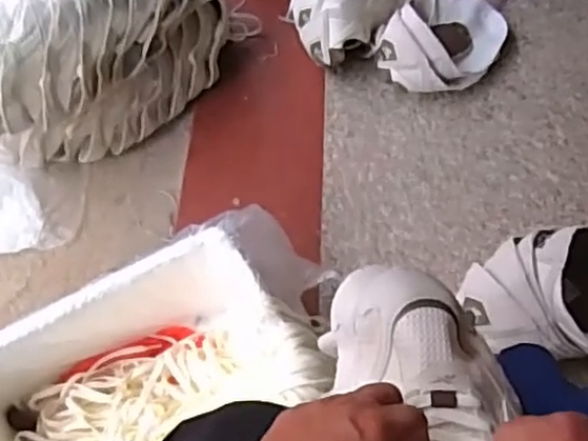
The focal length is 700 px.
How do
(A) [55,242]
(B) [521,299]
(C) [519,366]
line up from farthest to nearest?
(A) [55,242] → (B) [521,299] → (C) [519,366]

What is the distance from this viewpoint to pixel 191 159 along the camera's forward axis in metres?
1.128

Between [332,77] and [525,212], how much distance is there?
0.399 m

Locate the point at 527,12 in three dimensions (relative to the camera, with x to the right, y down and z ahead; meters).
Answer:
(0.436, -0.388, 1.270)

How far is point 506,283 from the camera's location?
84.9 cm

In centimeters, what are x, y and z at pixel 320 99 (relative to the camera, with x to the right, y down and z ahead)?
(4.6, -20.3, 117.2)

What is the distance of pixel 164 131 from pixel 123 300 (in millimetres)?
417

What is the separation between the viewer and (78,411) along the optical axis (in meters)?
0.827

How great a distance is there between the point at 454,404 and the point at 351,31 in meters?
0.821

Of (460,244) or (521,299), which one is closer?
(521,299)

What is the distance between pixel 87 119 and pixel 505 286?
0.674m

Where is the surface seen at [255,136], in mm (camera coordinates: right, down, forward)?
(-60, -136, 1138)

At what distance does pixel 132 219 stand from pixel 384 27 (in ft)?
1.685

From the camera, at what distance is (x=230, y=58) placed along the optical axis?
4.017 ft

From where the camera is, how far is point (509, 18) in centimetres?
126.1

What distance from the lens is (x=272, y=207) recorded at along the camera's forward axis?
3.481 feet

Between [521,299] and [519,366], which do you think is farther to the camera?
[521,299]

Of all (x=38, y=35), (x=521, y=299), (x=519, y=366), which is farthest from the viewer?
(x=38, y=35)

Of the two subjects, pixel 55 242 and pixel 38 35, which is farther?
pixel 55 242

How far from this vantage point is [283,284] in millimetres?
860

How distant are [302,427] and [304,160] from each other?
75.9cm

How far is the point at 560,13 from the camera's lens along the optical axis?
1276mm

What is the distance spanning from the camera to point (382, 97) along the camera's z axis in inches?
46.03
